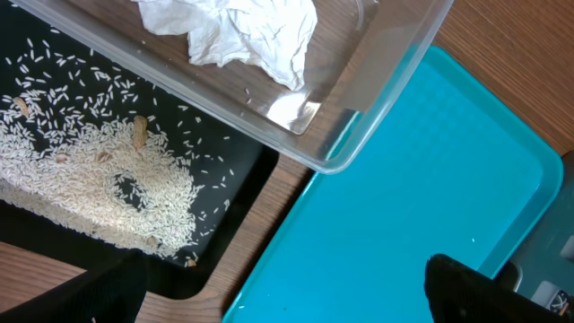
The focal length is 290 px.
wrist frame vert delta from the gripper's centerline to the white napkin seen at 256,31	Up 0.063 meters.
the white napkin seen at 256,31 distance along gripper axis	0.217 meters.
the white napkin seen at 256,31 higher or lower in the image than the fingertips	Higher.
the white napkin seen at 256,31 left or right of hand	Left.
